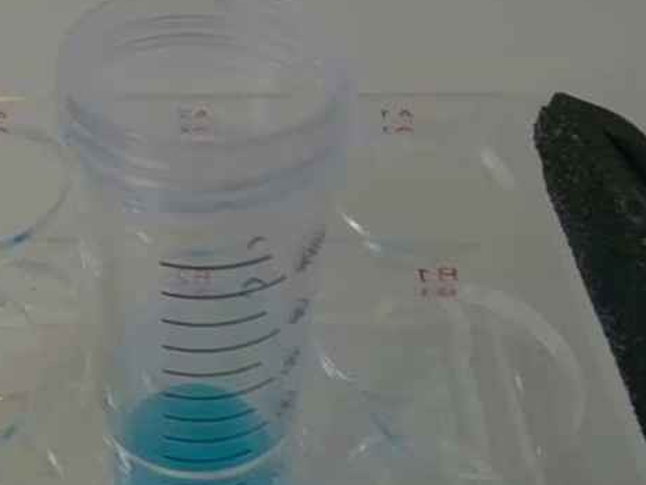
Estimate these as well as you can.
Depth to point 175,2, please. Answer in millimetres. 298
Give me the range from the camera to point 602,384. Answer in millimetres. 225
I want to know how far point 574,367 is from point 488,113. Answer in millimetres. 88
Not the pixel distance, the real one: how far is point 602,384 from point 175,2 in millimetres? 176
Is point 574,367 or point 331,10 the nearer one? point 574,367
